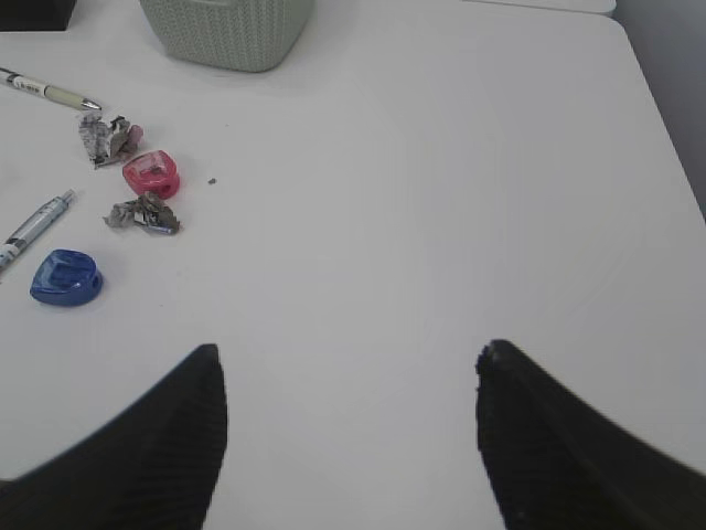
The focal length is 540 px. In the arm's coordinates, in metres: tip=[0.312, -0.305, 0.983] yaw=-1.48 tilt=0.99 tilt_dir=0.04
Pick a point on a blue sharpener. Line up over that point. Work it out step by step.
Blue sharpener: pixel (66, 276)
Spot straight below the gripper: (313, 496)
Error right in the image ~ -0.167 m
Error up in the image ~ 0.136 m
Image right, in the arm's axes = (cos(yaw), sin(yaw)) = (cos(-1.48), sin(-1.48)) = (0.091, -0.996)
Image up, in the arm's axes = (-sin(yaw), cos(yaw)) = (0.996, 0.091)
Move = error right * image right + error up * image up = -0.167 * (0.091, -0.996) + 0.136 * (0.996, 0.091) = (0.120, 0.179) m
Goal = tip + move = (0.312, -0.305) + (0.120, 0.179) = (0.432, -0.126) m
Distance to move = sqrt(0.120**2 + 0.179**2) = 0.216 m
Lined up before moving (within 0.02 m)? 0.216 >= 0.02, so no
